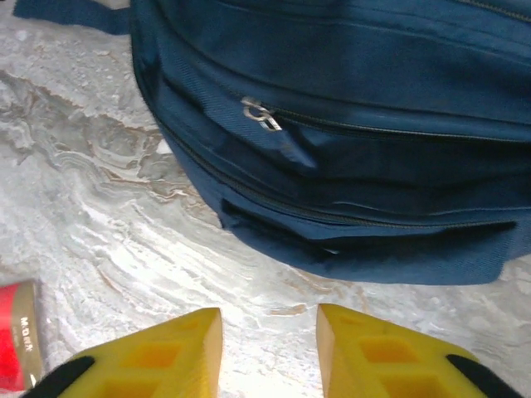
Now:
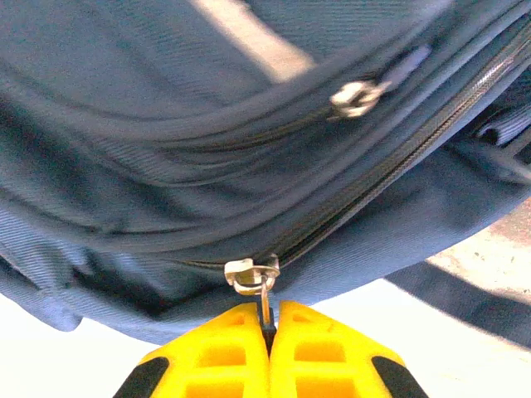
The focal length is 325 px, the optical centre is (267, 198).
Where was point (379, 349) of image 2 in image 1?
on the gripper
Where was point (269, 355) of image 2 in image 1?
on the gripper
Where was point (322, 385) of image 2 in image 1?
on the gripper
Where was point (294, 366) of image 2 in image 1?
on the gripper
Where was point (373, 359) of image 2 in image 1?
on the gripper
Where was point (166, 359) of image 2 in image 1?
on the gripper
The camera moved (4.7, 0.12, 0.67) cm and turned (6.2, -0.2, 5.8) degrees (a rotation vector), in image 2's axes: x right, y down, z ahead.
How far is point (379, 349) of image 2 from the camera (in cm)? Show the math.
Match in image 1: it moves with the camera, so can't triangulate
Depth ~ 6.6 cm
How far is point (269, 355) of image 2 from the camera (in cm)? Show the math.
Match in image 1: it moves with the camera, so can't triangulate
Depth ~ 6.6 cm
